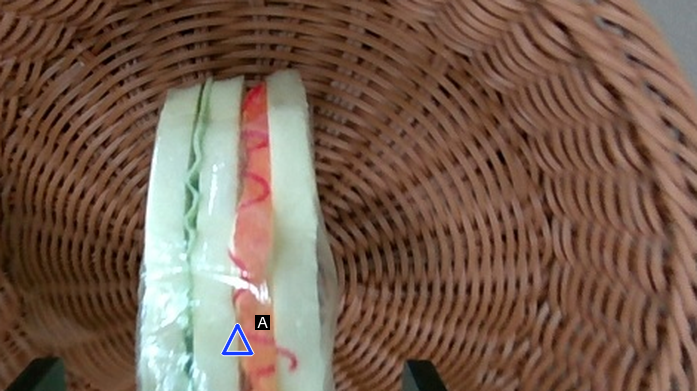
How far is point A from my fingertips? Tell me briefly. Roughly 1.7 centimetres.
